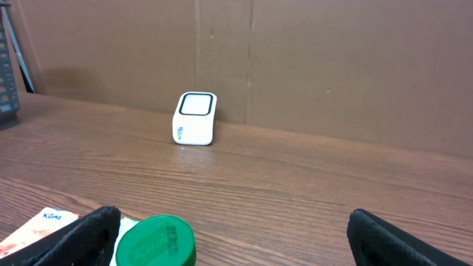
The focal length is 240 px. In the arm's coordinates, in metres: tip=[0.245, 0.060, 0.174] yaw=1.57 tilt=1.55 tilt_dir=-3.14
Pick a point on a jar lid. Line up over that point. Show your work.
Jar lid: pixel (158, 243)
Where the gripper would land: below the picture
Gap right in the picture ≈ -0.063 m
Gap up in the picture ≈ 0.074 m
Picture right, in the arm's axes = (cos(yaw), sin(yaw)) = (cos(1.57), sin(1.57)) = (0.001, 1.000)
Picture up, in the arm's axes = (-sin(yaw), cos(yaw)) = (-1.000, 0.001)
Move = gap right · picture right + gap up · picture up = -0.063 · (0.001, 1.000) + 0.074 · (-1.000, 0.001) = (-0.074, -0.063) m
Goal = tip + move = (0.245, 0.060) + (-0.074, -0.063) = (0.171, -0.003) m
Length of the move = √((-0.074)² + (-0.063)²) = 0.097 m
Already lined up (within 0.02 m)? 0.097 ≥ 0.02, so no
